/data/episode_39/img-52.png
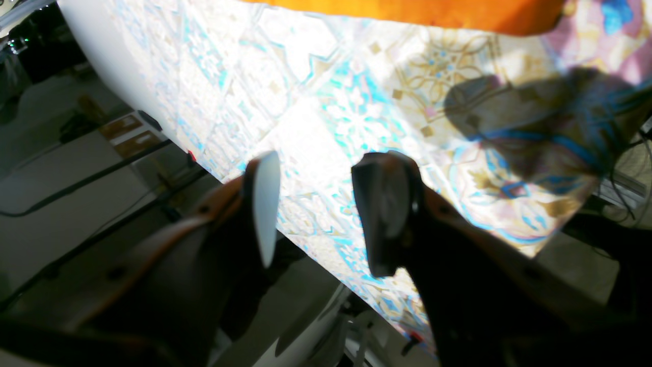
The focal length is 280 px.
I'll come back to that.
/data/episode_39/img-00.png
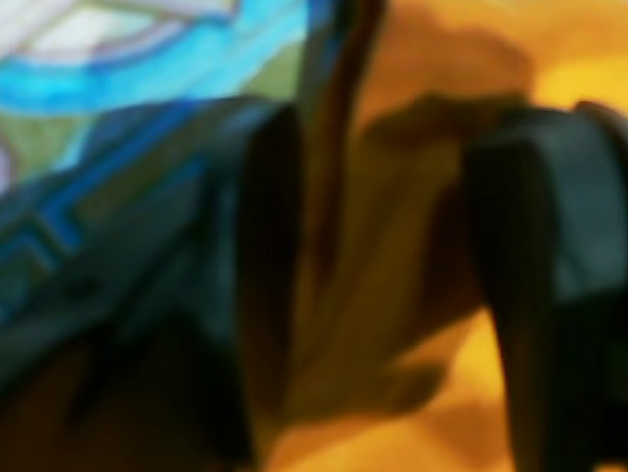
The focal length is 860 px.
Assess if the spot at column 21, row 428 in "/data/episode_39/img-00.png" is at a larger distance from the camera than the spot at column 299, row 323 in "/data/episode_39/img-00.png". no
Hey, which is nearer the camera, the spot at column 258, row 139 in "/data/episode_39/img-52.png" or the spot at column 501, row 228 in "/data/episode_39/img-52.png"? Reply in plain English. the spot at column 501, row 228 in "/data/episode_39/img-52.png"
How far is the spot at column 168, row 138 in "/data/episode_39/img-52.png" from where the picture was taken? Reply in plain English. The depth is 39.4 inches.
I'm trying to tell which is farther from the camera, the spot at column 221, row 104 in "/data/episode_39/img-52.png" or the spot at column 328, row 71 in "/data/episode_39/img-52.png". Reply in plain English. The farther one is the spot at column 221, row 104 in "/data/episode_39/img-52.png".
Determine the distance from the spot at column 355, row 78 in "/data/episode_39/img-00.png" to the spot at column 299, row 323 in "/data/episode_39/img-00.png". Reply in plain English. About 1.3 inches, straight-line.
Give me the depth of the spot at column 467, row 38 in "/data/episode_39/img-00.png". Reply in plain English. Looks like 4.2 inches.
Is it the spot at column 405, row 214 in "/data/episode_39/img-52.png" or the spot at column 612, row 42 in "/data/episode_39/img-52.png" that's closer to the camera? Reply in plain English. Pretty sure it's the spot at column 405, row 214 in "/data/episode_39/img-52.png".
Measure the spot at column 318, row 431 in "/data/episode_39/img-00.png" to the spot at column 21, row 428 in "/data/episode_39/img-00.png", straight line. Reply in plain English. Just about 2.2 inches.
